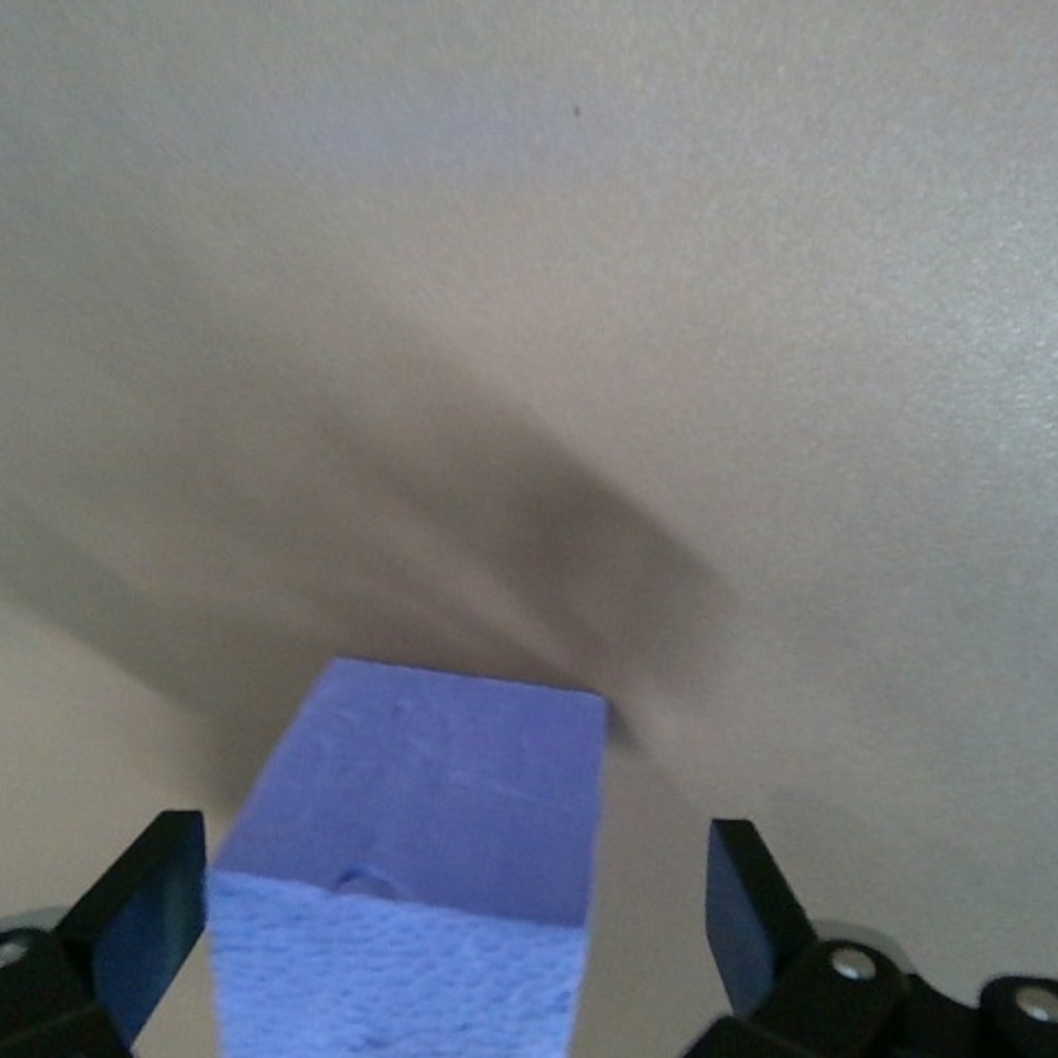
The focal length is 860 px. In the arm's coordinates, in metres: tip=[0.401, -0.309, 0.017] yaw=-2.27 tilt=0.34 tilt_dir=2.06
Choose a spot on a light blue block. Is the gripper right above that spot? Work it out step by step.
Light blue block: pixel (400, 887)
Going straight down, the gripper lands at: (458, 861)
Gap right in the image ≈ -0.003 m
Gap up in the image ≈ 0.022 m (measured parallel to the ground, though from here the point appears below the landing spot)
Image right, in the arm's axes = (cos(yaw), sin(yaw)) = (cos(-2.27), sin(-2.27)) = (-0.644, -0.765)
Image up, in the arm's axes = (-sin(yaw), cos(yaw)) = (0.765, -0.644)
Move = gap right · image right + gap up · image up = -0.003 · (-0.644, -0.765) + 0.022 · (0.765, -0.644) = (0.019, -0.012) m
New position = tip + move = (0.401, -0.309) + (0.019, -0.012) = (0.420, -0.321) m
Distance to move = √(0.019² + (-0.012)²) = 0.022 m
Lined up (within 0.02 m)? 0.022 ≥ 0.02, so no
